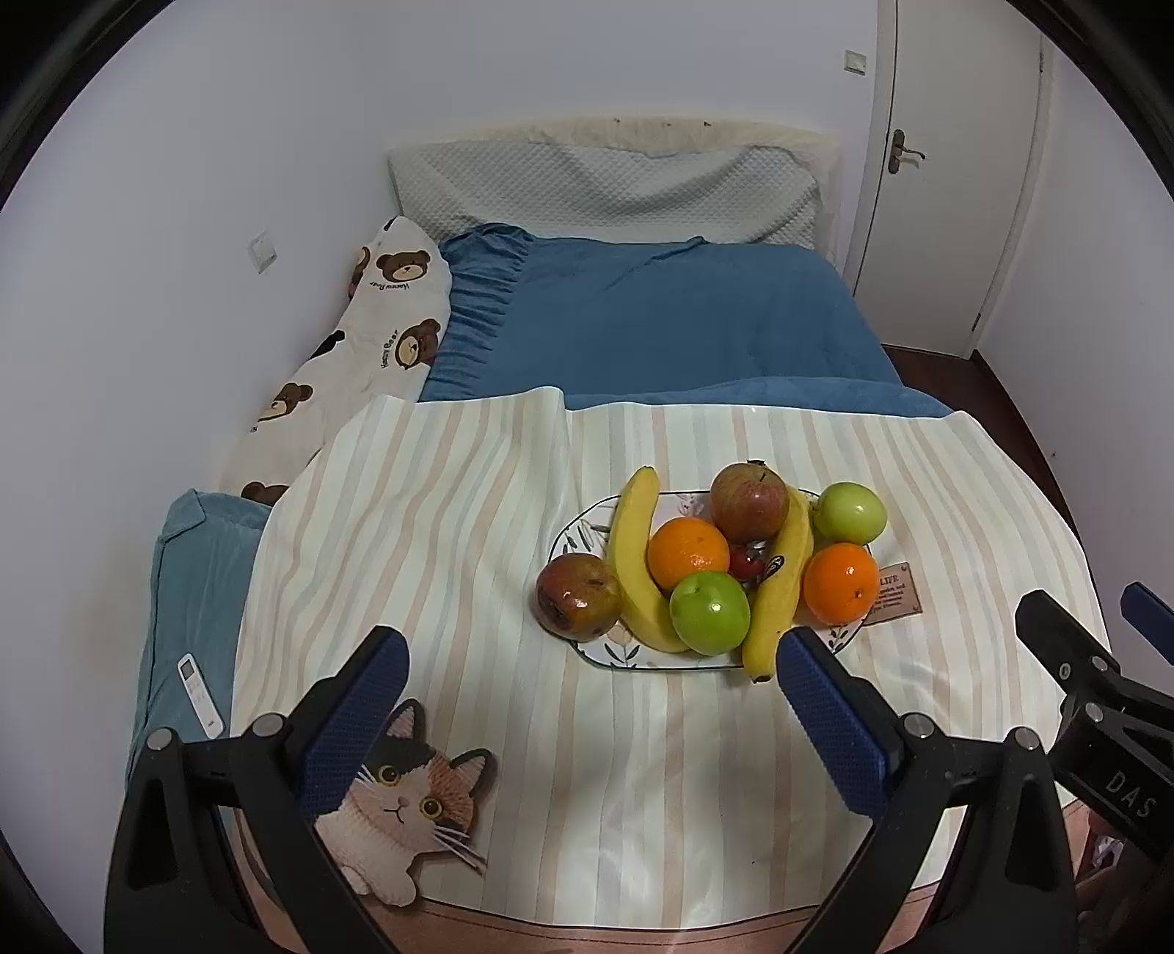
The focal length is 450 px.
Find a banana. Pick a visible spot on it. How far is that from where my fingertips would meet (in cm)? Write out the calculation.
Where the fingertips would meet: at (588, 615), depth ≈ 13.1 cm
Banana: at (646, 607), depth ≈ 31.6 cm
Forward = object depth − fingertip depth = 31.6 − 13.1 = 18.5 cm
Right of the fingertips ≈ 4.1 cm
Down from the fingertips ≈ 4.4 cm
Total distance = √(forward² + right² + down²) = √(18.5² + 4.1² + 4.4²) = 19.5 cm
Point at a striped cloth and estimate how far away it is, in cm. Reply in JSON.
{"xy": [646, 800], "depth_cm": 24.9}
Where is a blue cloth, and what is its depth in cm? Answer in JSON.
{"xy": [580, 316], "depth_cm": 106.4}
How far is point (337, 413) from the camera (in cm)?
84.8
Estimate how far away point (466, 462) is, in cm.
42.2
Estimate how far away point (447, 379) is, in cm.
96.6
